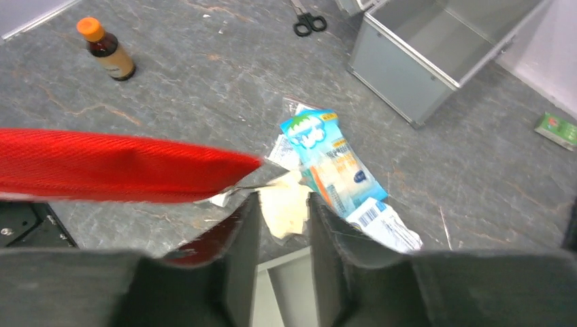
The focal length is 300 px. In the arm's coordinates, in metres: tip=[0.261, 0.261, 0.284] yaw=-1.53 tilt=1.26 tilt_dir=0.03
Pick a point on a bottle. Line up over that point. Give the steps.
Bottle: at (105, 48)
Where the gripper would land: (280, 249)
Offset right in the picture ≈ -0.258 m
Offset up in the picture ≈ 0.275 m
Picture right, in the arm's axes = (cos(yaw), sin(yaw)) = (cos(-1.53), sin(-1.53)) = (0.041, -0.999)
Picture up, in the arm's axes = (-sin(yaw), cos(yaw)) = (0.999, 0.041)
Move = offset right · picture right + offset up · picture up = -0.258 · (0.041, -0.999) + 0.275 · (0.999, 0.041) = (0.264, 0.269) m
New position = tip + move = (0.261, 0.261) + (0.264, 0.269) = (0.525, 0.530) m
Distance to move = √(0.264² + 0.269²) = 0.377 m
Already lined up (within 0.02 m)? 0.377 ≥ 0.02, so no
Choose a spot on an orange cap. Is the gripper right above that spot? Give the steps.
Orange cap: at (89, 26)
Where the gripper would land: (280, 249)
Offset right in the picture ≈ -0.267 m
Offset up in the picture ≈ 0.285 m
Picture right, in the arm's axes = (cos(yaw), sin(yaw)) = (cos(-1.53), sin(-1.53)) = (0.041, -0.999)
Picture up, in the arm's axes = (-sin(yaw), cos(yaw)) = (0.999, 0.041)
Move = offset right · picture right + offset up · picture up = -0.267 · (0.041, -0.999) + 0.285 · (0.999, 0.041) = (0.274, 0.278) m
New position = tip + move = (0.261, 0.261) + (0.274, 0.278) = (0.535, 0.539) m
Distance to move = √(0.274² + 0.278²) = 0.390 m
Lined up (within 0.02 m)? 0.390 ≥ 0.02, so no
